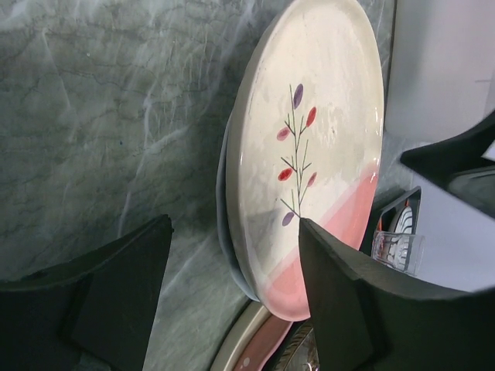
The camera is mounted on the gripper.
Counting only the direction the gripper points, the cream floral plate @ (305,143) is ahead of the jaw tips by 2 inches.
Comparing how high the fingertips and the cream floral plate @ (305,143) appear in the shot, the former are lower.
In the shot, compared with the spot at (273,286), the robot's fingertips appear higher.
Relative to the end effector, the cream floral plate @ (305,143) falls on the right.
